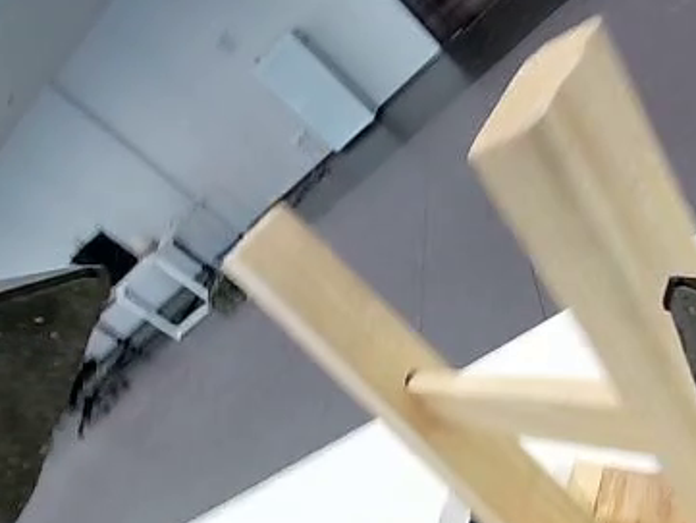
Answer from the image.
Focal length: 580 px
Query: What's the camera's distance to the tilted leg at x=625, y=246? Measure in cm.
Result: 12.0 cm from the camera.
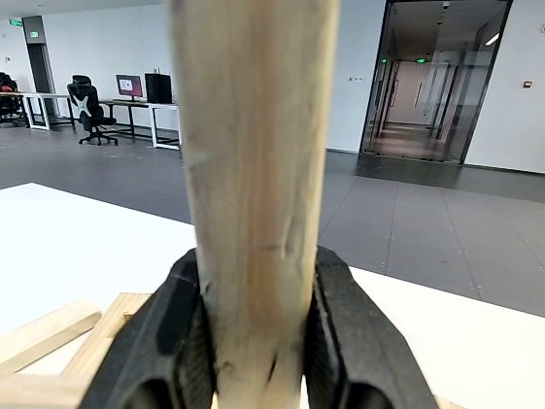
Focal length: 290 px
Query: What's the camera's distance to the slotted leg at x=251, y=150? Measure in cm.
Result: 5.3 cm from the camera.
